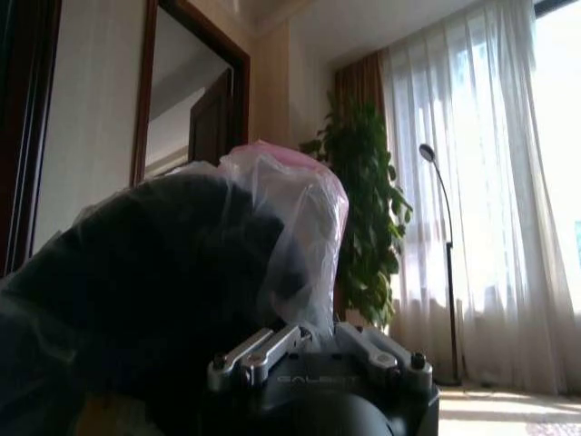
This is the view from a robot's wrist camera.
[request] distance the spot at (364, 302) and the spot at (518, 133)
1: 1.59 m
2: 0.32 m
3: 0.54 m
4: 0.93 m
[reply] 1
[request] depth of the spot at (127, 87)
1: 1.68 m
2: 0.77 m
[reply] 1
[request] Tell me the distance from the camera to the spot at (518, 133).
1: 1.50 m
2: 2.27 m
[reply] 2
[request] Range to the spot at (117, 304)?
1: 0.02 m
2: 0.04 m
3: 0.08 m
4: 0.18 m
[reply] 4
